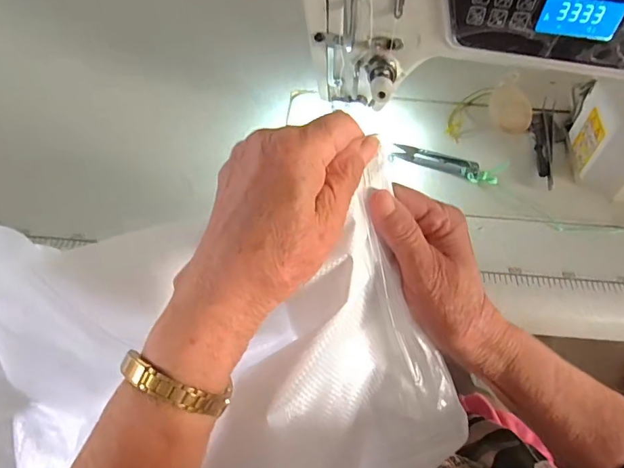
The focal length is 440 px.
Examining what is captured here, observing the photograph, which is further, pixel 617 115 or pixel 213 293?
pixel 617 115

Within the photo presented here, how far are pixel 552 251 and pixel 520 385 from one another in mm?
185

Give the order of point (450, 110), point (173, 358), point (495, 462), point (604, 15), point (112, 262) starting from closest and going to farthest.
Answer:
point (173, 358)
point (112, 262)
point (604, 15)
point (495, 462)
point (450, 110)

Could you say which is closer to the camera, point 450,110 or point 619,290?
point 619,290

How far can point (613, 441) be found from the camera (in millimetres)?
244

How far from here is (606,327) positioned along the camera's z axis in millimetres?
366

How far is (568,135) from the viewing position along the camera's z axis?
47.6 cm

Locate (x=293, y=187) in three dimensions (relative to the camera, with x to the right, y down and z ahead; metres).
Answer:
(-0.008, -0.020, 0.203)

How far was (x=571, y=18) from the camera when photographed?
31.6 cm

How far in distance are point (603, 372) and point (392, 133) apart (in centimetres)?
88.8

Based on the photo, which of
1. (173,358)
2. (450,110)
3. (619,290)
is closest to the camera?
(173,358)

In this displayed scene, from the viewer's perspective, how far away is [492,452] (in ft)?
1.407

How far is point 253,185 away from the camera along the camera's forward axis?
8.19 inches

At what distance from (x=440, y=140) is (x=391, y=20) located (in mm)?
177

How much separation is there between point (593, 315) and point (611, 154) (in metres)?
0.155

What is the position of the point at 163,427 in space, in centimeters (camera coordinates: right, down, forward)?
(-6.4, 8.5, 19.3)

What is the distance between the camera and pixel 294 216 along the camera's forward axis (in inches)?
7.97

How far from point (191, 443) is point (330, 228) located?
11.9 centimetres

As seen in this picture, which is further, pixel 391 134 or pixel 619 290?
pixel 391 134

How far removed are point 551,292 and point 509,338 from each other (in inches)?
5.91

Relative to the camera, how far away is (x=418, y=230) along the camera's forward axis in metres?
0.253

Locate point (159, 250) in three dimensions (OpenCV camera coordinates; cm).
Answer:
(-9.2, 1.1, 28.0)

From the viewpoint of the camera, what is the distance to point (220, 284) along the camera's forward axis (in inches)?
7.99
